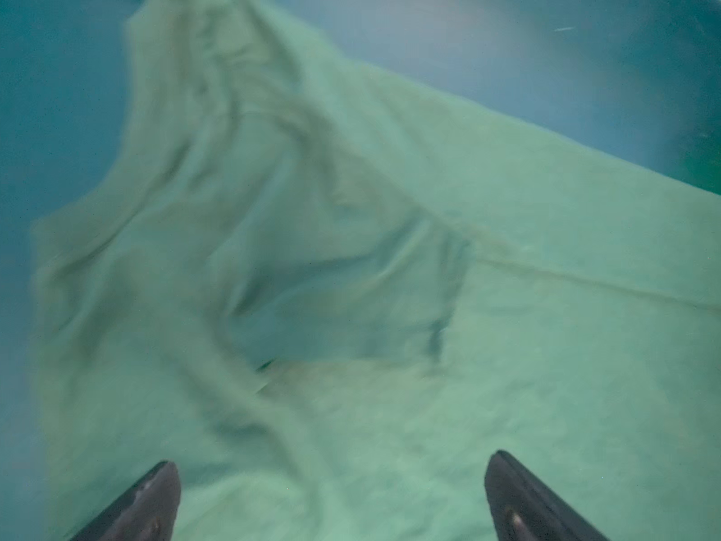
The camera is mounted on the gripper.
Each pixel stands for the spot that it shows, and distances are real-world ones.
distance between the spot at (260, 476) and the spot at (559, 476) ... 23 centimeters.
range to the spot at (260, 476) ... 18 centimeters.
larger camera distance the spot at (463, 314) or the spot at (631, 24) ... The spot at (631, 24).
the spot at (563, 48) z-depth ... 32 centimeters.
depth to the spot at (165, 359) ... 18 centimeters.
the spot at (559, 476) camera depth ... 25 centimeters.
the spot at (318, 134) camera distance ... 23 centimeters.
